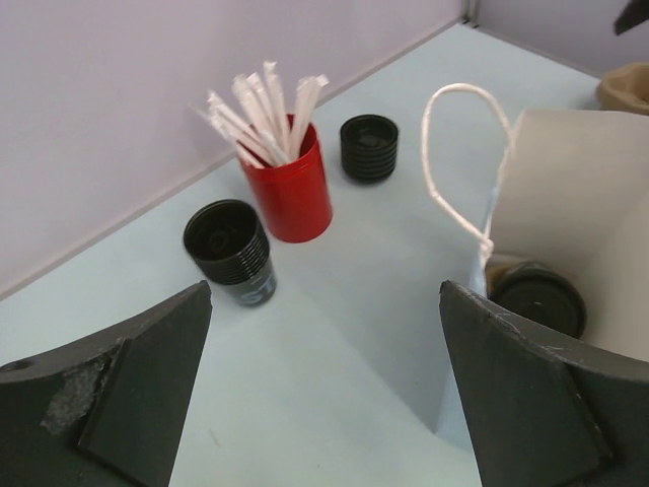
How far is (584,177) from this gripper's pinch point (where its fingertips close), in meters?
0.31

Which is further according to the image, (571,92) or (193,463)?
(571,92)

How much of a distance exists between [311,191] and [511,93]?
1.507 feet

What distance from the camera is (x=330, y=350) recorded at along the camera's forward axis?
0.49m

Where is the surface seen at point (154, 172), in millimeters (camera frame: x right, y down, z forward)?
(-292, -124, 664)

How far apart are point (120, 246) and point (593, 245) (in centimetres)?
64.7

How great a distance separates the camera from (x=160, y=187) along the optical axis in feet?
2.26

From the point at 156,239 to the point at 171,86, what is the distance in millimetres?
236

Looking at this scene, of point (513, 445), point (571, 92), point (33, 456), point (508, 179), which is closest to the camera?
point (33, 456)

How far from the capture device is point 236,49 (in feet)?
2.04

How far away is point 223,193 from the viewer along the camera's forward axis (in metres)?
0.67

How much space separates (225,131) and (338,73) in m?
0.41

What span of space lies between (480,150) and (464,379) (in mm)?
598

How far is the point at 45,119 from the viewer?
0.52 meters

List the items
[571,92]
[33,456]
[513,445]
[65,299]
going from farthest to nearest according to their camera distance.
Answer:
[571,92]
[65,299]
[513,445]
[33,456]

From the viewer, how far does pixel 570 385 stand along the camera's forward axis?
0.230 ft

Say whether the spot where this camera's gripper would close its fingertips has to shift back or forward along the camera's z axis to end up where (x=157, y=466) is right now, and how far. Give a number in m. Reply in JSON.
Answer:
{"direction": "back", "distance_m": 0.045}

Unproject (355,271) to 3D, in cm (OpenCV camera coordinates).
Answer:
(3.8, 3.4, 54.9)

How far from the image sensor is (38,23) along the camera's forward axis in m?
0.45

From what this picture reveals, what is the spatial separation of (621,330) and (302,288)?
0.35m

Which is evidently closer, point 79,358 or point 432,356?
point 79,358

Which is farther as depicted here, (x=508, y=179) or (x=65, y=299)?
(x=65, y=299)

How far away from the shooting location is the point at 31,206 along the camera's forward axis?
0.57 metres

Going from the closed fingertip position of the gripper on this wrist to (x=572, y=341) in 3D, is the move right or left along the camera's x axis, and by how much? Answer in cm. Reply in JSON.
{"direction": "right", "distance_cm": 5.9}

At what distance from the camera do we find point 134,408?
92mm

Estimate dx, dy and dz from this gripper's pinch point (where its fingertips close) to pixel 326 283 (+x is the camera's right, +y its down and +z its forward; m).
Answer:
(-0.001, 0.033, 0.394)

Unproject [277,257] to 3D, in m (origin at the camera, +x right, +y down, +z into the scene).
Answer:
(-0.074, 0.015, 0.579)
